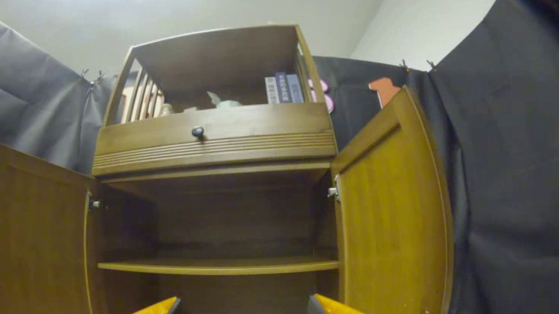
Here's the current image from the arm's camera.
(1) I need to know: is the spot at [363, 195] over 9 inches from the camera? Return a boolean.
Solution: true
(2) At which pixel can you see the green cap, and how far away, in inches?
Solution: green cap not found
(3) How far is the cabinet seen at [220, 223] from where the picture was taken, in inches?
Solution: around 29.3 inches
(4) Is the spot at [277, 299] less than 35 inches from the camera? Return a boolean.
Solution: true
